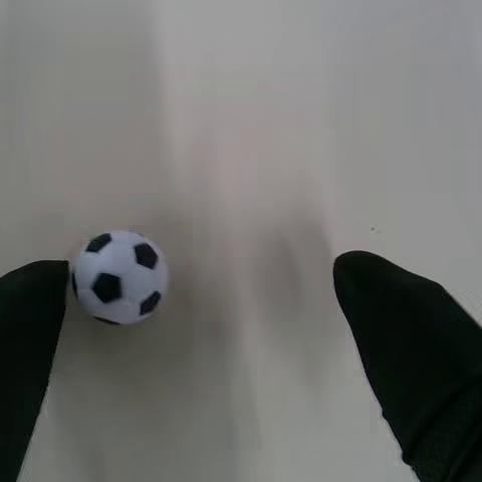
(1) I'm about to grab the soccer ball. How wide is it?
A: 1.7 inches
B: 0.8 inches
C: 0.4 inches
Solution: B
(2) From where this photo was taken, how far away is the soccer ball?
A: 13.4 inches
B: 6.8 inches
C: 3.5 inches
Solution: C
